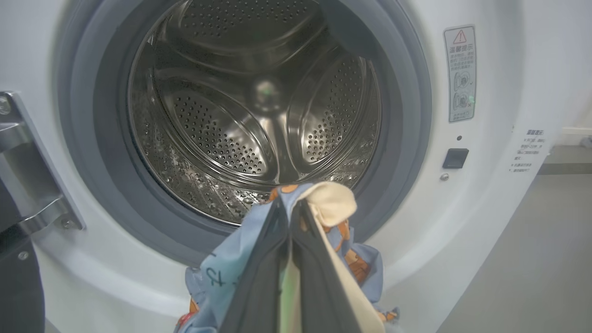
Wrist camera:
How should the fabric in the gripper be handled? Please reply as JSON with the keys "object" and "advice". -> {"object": "fabric", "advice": "Keep a firm but gentle grip and keep the loose folds from snagging on the rim of the opening."}
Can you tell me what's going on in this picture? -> A gripper is holding a bunched-up, colorful piece of fabric in front of the open door of a front-loading washing machine.
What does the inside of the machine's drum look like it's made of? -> Shiny, perforated metal
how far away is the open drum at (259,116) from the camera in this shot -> 530mm
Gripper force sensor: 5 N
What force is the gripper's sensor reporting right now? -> The gripper force sensor reads 5 N.
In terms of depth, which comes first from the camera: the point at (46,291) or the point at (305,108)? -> the point at (46,291)
